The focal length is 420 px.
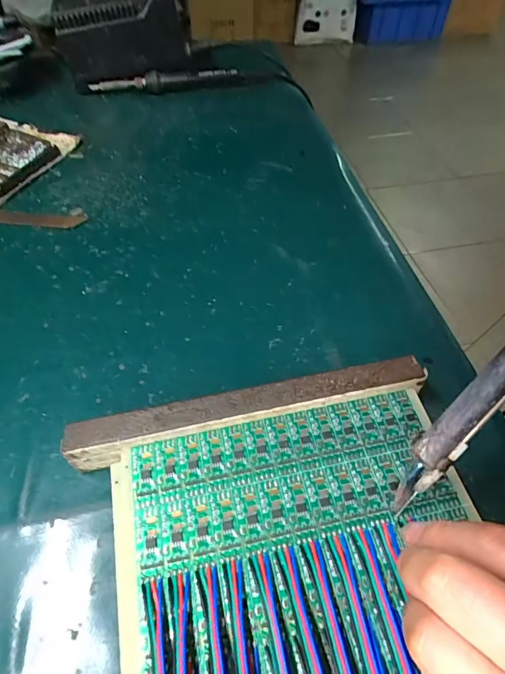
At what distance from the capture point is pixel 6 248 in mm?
351

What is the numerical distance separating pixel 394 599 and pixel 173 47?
1.950ft

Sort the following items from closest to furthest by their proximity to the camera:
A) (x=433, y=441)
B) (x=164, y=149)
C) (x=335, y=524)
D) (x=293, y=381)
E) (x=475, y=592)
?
(x=475, y=592) < (x=433, y=441) < (x=335, y=524) < (x=293, y=381) < (x=164, y=149)

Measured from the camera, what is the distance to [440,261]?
1621mm

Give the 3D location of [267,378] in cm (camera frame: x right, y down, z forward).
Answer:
(0.9, 2.7, 26.9)

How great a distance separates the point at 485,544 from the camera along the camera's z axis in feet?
0.476

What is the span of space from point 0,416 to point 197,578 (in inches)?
6.22

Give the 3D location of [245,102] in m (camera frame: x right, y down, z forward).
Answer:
(-0.009, -0.289, 0.517)

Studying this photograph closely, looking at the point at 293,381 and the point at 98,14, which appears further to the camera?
the point at 98,14

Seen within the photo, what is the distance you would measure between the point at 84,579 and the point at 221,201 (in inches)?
12.45

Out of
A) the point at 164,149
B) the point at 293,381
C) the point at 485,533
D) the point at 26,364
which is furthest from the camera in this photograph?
the point at 164,149

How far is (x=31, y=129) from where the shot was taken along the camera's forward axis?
46.6 cm

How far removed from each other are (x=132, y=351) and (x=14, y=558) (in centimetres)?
13.1

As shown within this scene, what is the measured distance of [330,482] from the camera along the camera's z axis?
20.9cm

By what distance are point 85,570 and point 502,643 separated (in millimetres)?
175

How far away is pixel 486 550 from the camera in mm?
144

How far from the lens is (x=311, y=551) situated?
191mm

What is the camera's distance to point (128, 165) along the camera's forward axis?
0.429 meters

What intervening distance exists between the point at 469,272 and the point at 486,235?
6.05 inches

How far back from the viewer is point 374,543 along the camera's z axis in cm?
19.3

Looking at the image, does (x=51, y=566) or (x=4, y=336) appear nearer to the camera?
(x=51, y=566)

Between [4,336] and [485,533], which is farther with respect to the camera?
[4,336]

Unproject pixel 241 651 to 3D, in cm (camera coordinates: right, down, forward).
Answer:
(-0.5, 12.7, 16.9)
